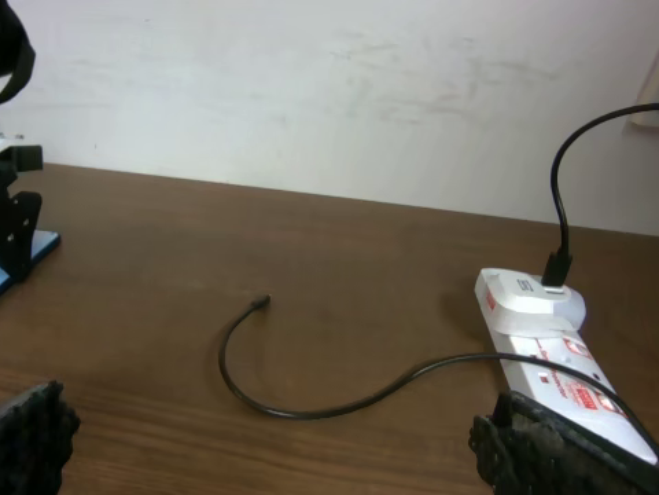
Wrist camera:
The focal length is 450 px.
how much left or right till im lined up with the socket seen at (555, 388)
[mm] right 184
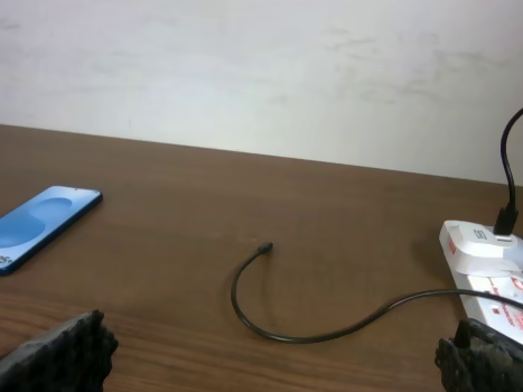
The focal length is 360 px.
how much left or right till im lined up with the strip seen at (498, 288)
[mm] right 196
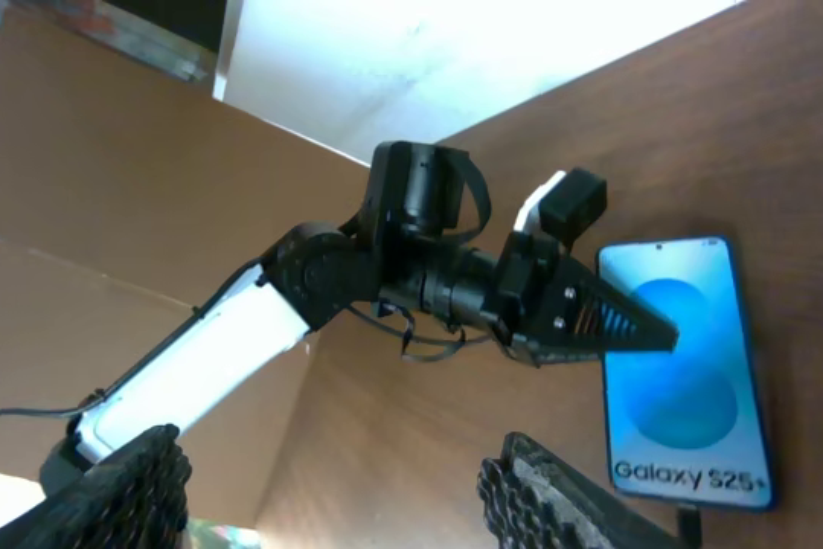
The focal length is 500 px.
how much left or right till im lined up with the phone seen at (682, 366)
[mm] right 208
